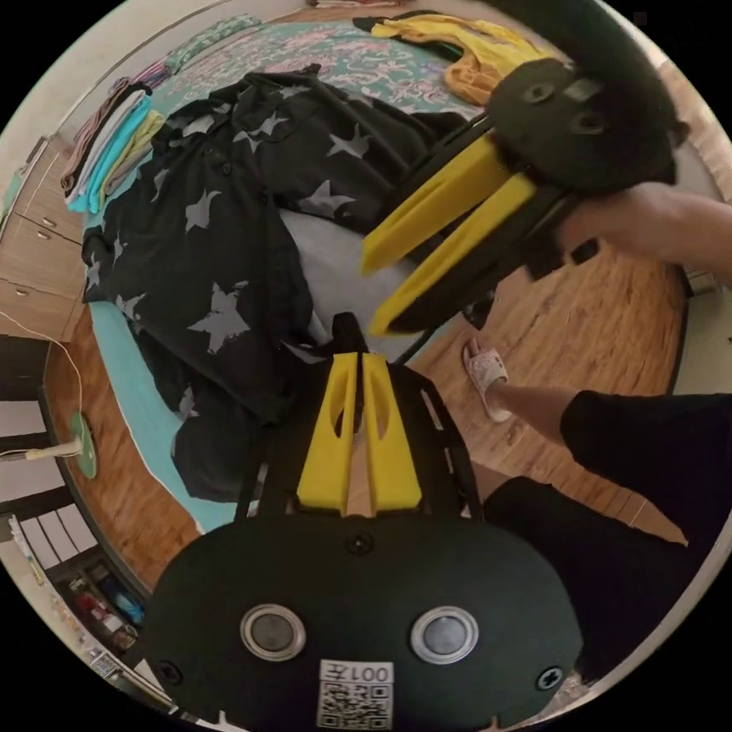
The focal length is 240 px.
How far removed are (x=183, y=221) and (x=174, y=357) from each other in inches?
7.92

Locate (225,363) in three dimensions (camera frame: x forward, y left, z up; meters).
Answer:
(0.232, 0.151, 0.002)

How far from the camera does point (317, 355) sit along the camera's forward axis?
0.226 meters

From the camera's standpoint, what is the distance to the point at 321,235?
229 millimetres

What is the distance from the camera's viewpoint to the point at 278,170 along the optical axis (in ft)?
0.779

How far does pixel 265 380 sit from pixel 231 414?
0.180ft

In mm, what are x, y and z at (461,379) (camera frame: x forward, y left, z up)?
(839, -350, -49)

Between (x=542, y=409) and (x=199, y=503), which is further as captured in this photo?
(x=542, y=409)

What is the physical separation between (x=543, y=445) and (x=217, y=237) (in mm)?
1236

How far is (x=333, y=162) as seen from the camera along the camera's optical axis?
236 mm

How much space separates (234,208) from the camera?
24.6cm

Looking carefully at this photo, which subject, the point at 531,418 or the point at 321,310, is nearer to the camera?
the point at 321,310

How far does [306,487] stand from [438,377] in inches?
32.37

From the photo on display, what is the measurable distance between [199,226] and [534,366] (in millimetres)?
1100

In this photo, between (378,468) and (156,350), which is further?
(156,350)

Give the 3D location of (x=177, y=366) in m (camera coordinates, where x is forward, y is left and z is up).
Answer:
(0.241, 0.233, -0.002)

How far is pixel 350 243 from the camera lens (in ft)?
0.742

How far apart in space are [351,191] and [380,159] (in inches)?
2.72

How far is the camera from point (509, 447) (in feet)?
2.751

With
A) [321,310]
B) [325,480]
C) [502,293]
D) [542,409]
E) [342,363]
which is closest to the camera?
[325,480]

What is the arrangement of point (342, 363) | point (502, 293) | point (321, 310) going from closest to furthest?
1. point (342, 363)
2. point (321, 310)
3. point (502, 293)

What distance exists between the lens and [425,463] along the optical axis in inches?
2.84

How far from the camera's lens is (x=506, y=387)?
712 millimetres
